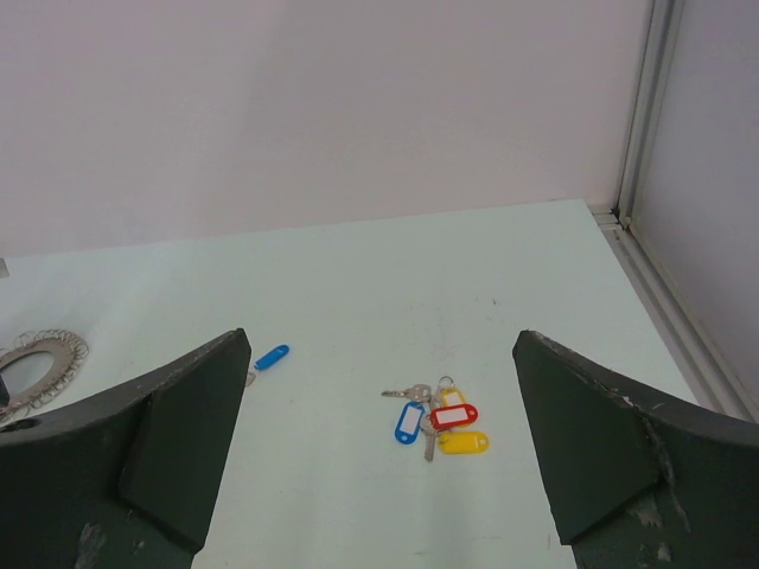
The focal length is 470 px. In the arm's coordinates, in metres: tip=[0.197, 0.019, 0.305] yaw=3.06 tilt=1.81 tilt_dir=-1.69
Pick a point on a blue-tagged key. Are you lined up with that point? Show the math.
Blue-tagged key: pixel (407, 429)
Going straight down, the gripper lands: below the picture
Offset right in the picture: about -0.025 m
Offset up in the picture: about 0.173 m
Picture right, in the arm's axes = (cos(yaw), sin(yaw)) = (cos(3.06), sin(3.06)) = (-0.997, 0.082)
Picture up, in the arm's axes = (-sin(yaw), cos(yaw)) = (-0.082, -0.997)
Move = offset right * picture right + offset up * picture up = -0.025 * (-0.997, 0.082) + 0.173 * (-0.082, -0.997) = (0.011, -0.175) m
New position = tip + move = (0.197, 0.019) + (0.011, -0.175) = (0.208, -0.156) m
Distance to move = sqrt(0.011^2 + (-0.175)^2) = 0.175 m
Lined up (within 0.02 m)? 0.175 >= 0.02, so no
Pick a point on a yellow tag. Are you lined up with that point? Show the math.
Yellow tag: pixel (452, 397)
Going straight down, the gripper lands: below the picture
Offset right in the picture: about 0.023 m
Offset up in the picture: about 0.206 m
Picture right, in the arm's axes = (cos(yaw), sin(yaw)) = (cos(3.06), sin(3.06)) = (-0.997, 0.082)
Picture up, in the arm's axes = (-sin(yaw), cos(yaw)) = (-0.082, -0.997)
Move = offset right * picture right + offset up * picture up = 0.023 * (-0.997, 0.082) + 0.206 * (-0.082, -0.997) = (-0.040, -0.203) m
New position = tip + move = (0.197, 0.019) + (-0.040, -0.203) = (0.157, -0.184) m
Distance to move = sqrt((-0.040)^2 + (-0.203)^2) = 0.207 m
Lined up (within 0.02 m)? 0.207 >= 0.02, so no
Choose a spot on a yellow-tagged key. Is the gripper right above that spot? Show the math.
Yellow-tagged key: pixel (465, 441)
Going straight down, the gripper lands: below the picture
Offset right in the picture: about 0.030 m
Offset up in the picture: about 0.154 m
Picture right, in the arm's axes = (cos(yaw), sin(yaw)) = (cos(3.06), sin(3.06)) = (-0.997, 0.082)
Picture up, in the arm's axes = (-sin(yaw), cos(yaw)) = (-0.082, -0.997)
Move = offset right * picture right + offset up * picture up = 0.030 * (-0.997, 0.082) + 0.154 * (-0.082, -0.997) = (-0.043, -0.151) m
New position = tip + move = (0.197, 0.019) + (-0.043, -0.151) = (0.154, -0.132) m
Distance to move = sqrt((-0.043)^2 + (-0.151)^2) = 0.157 m
Lined up (within 0.02 m)? 0.157 >= 0.02, so no
